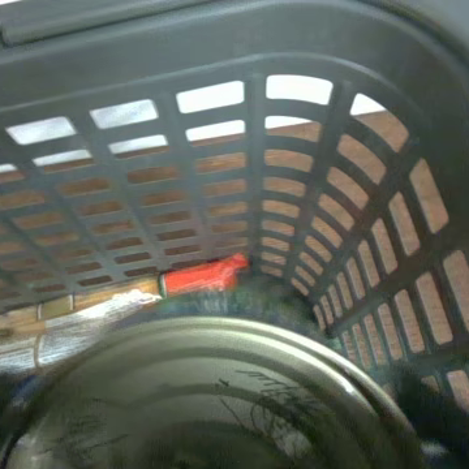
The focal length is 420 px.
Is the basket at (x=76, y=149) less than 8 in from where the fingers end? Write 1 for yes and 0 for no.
1

